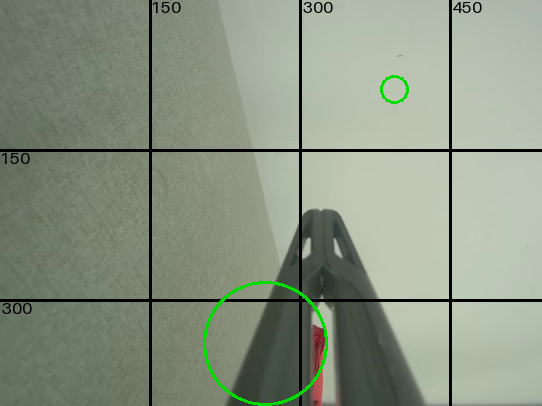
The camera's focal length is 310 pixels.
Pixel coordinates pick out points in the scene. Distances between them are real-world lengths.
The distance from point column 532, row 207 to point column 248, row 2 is 73 cm.
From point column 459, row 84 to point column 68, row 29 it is 60 cm.
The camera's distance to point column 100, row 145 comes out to 18 cm.
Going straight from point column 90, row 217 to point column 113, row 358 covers 8 cm.
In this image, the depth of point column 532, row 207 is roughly 62 cm.
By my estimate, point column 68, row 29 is 16 cm from the camera.
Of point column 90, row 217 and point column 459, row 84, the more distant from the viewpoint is point column 459, row 84.
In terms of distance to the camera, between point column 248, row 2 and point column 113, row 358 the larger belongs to point column 248, row 2.
